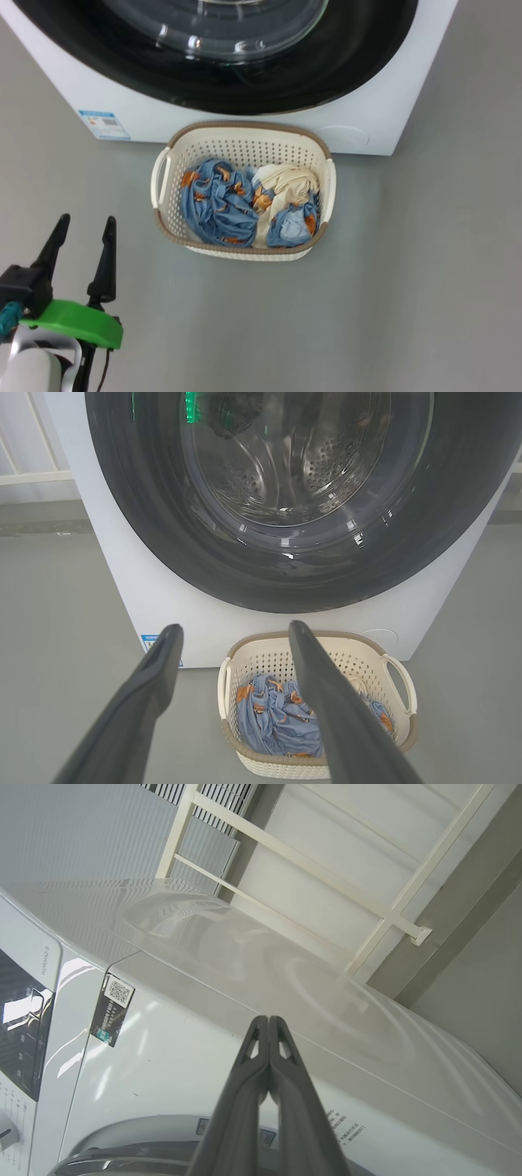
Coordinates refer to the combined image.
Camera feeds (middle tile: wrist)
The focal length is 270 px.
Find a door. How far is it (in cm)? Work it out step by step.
Position in the image: (135, 501)
Endpoints: (117, 502), (486, 502)
Apparent size = 486 - 117 = 369 px
Actual size ≈ 44.1 cm
Depth = focal length * actual size / apparent size = 270 * 44.1 / 369 = 32.3 cm
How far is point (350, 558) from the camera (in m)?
0.381
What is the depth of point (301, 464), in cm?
37.1
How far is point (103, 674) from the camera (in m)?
0.586
